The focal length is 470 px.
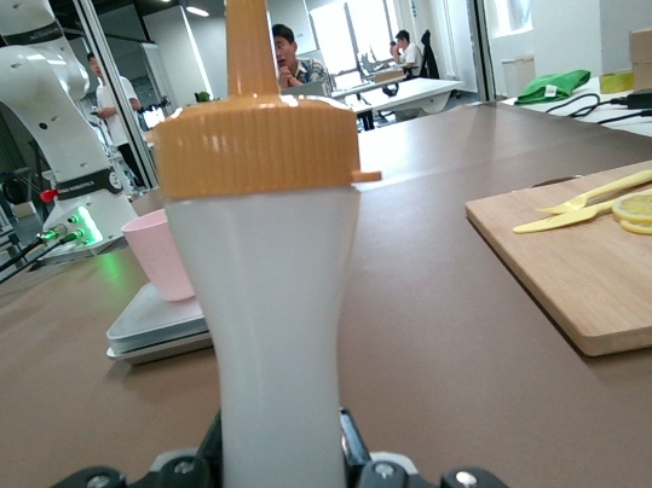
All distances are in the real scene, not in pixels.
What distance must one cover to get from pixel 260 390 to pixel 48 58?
991 mm

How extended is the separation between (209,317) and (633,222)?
0.432 meters

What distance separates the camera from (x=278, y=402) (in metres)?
0.108

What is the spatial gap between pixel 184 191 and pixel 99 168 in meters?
0.961

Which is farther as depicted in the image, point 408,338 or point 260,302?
point 408,338

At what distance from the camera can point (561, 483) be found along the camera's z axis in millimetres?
221

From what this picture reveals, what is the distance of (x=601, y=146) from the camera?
736 millimetres

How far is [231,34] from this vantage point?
0.111m

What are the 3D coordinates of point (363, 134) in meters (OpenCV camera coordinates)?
(0.123, -0.358, 1.553)

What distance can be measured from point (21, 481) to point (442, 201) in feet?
1.903

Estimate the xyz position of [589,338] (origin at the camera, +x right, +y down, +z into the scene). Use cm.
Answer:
(16.6, 6.0, 29.3)

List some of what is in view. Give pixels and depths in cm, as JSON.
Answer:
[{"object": "bottle", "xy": [264, 333], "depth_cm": 10.6}]

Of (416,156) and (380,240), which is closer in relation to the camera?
(380,240)

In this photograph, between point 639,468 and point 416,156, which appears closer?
point 639,468

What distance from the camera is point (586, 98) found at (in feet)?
3.794

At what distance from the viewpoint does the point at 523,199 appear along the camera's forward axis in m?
0.554

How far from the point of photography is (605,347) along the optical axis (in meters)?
0.293

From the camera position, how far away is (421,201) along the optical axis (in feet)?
2.336
